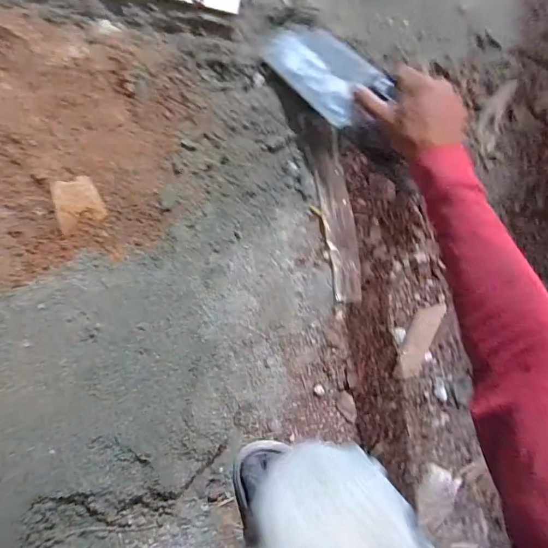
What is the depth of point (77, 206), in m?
0.56
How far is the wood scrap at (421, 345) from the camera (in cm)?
65.5
